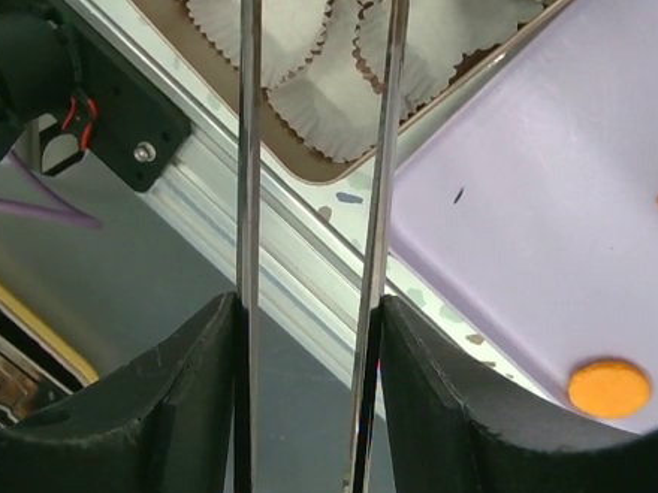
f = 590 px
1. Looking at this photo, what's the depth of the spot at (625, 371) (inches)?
12.9 in
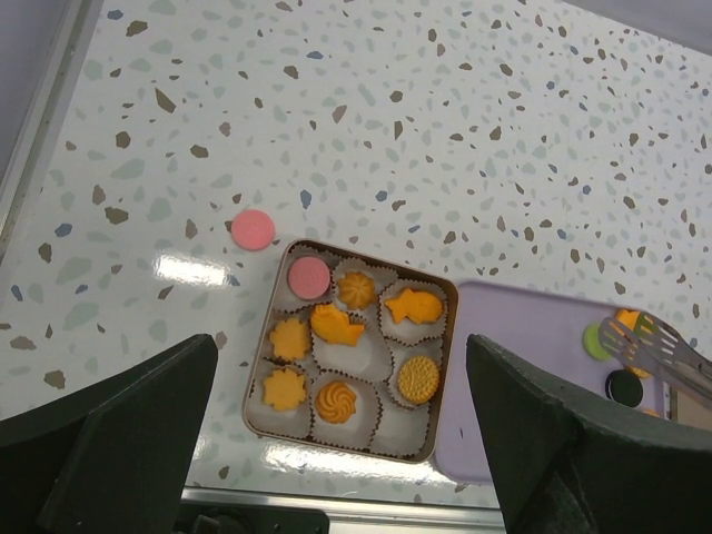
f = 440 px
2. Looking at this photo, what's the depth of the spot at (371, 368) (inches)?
17.9 in
